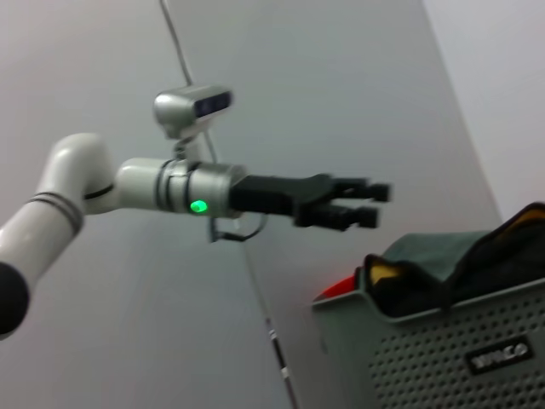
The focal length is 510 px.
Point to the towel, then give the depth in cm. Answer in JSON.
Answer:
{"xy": [380, 273], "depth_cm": 55.7}

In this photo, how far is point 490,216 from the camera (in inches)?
32.52

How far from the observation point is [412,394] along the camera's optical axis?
1.683ft

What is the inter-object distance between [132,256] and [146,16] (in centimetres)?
35.3

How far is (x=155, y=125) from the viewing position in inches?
29.65

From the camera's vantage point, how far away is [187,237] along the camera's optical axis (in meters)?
0.741

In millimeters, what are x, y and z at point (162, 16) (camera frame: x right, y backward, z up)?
(-171, -771, 281)

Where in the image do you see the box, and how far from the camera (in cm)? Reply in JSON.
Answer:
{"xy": [426, 358], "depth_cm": 50.6}

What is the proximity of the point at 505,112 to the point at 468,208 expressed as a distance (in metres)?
0.156

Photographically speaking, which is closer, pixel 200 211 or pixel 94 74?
pixel 200 211

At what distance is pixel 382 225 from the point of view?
31.31 inches

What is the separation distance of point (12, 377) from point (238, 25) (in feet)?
1.928

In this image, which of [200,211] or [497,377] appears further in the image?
[200,211]

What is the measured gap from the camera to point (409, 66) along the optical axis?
834 mm

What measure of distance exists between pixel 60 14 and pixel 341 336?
595mm

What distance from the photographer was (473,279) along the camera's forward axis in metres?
0.498

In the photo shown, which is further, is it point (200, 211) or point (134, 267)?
point (134, 267)

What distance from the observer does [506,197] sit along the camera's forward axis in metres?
0.810

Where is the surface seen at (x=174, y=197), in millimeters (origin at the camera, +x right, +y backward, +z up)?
(-112, -559, 10)
